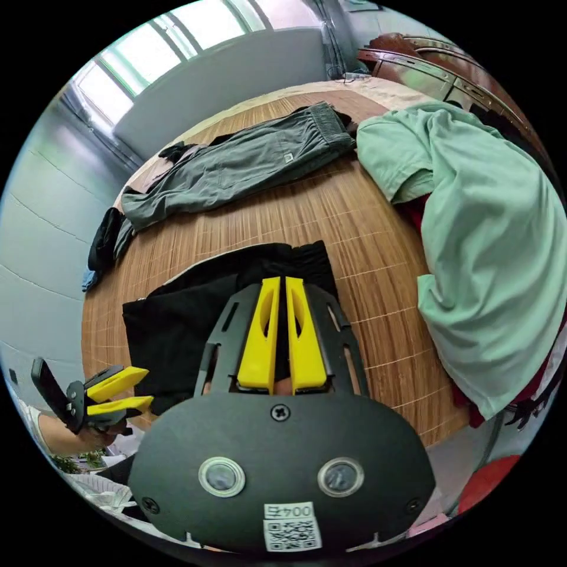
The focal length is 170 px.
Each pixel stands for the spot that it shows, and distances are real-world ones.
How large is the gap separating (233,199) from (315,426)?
0.367 meters

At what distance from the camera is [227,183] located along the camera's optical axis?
12.54 inches

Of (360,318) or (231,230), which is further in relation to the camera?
(231,230)

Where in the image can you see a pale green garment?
[490, 236]

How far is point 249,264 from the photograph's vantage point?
0.237 meters

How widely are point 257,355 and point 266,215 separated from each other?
0.894 feet

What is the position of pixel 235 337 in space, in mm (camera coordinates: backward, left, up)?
(-76, 22, -24)

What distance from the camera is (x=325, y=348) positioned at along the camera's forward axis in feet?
0.235

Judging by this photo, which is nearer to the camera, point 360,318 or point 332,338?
point 332,338

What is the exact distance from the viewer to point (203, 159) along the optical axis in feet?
1.178

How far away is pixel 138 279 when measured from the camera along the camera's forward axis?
353 millimetres

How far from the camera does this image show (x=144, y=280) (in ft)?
1.126

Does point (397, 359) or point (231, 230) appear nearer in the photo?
point (397, 359)

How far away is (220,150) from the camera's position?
35.4cm

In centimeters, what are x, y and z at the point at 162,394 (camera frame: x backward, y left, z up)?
(-22.9, 23.0, -20.4)

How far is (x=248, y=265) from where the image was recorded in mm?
238

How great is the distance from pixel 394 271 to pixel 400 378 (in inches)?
5.75

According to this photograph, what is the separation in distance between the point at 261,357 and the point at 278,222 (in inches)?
9.93
